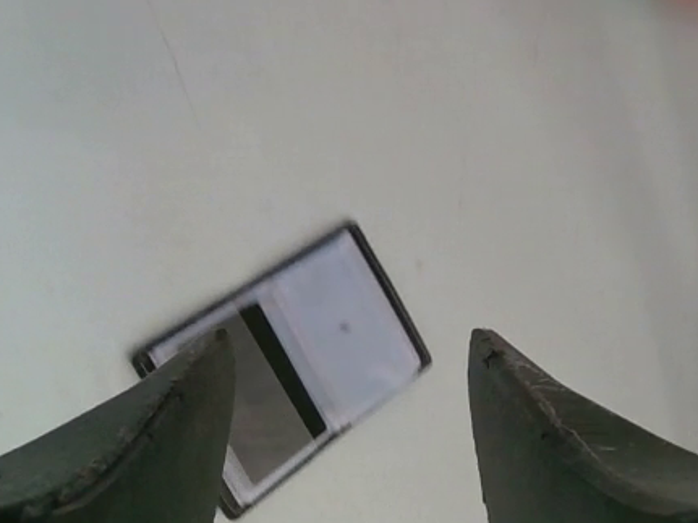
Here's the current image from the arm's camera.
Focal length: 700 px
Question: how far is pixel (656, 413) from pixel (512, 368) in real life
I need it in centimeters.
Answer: 49 cm

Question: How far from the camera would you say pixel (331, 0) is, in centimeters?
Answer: 46 cm

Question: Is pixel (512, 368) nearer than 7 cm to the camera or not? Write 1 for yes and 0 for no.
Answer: 0

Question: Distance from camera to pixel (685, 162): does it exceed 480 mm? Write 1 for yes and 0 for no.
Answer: 1

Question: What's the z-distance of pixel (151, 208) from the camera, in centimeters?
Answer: 38 cm

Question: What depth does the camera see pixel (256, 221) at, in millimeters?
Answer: 408 mm

